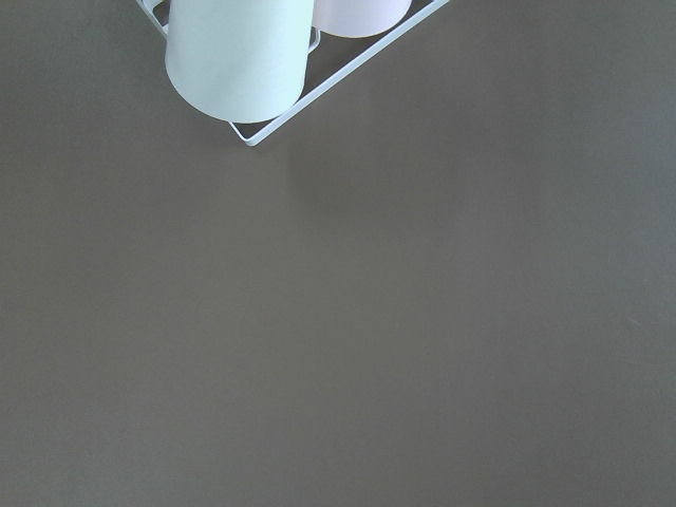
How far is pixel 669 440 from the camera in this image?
30.4cm

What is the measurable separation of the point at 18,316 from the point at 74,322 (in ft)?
0.119

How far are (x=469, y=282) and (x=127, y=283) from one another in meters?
0.214

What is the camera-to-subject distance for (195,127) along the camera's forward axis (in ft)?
1.022

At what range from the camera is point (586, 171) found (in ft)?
1.025

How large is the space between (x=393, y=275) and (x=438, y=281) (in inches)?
1.13

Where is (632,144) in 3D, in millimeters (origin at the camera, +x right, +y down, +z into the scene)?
(188, -72, 314)

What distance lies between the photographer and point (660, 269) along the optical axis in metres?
0.310

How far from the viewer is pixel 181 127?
0.312 meters

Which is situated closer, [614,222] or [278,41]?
[278,41]

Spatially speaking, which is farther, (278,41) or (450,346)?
(450,346)

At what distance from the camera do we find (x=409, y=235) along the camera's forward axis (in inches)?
12.13

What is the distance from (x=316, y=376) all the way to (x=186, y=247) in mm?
114

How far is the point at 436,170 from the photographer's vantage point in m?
0.311

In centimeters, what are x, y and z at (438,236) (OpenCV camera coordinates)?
(6.3, -1.3, 30.8)

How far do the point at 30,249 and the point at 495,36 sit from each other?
0.326 meters

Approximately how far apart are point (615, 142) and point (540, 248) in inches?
3.34

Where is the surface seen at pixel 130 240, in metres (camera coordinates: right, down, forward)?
(-0.131, -0.010, 0.308)

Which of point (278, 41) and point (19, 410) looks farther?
point (19, 410)

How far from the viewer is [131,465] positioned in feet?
0.986

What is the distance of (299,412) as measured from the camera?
302 mm
